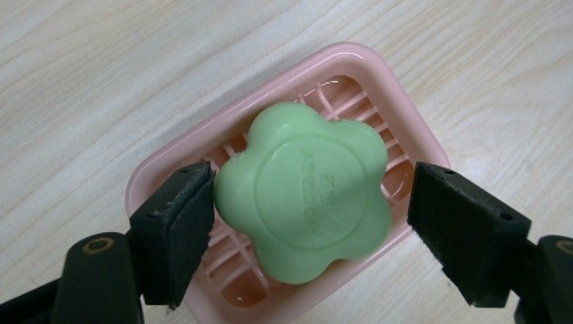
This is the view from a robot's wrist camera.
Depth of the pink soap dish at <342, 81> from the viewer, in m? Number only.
0.144

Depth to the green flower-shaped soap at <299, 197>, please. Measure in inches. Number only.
3.9

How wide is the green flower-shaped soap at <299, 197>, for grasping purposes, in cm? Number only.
5.8

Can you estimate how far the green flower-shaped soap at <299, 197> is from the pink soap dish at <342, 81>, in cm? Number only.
7.2

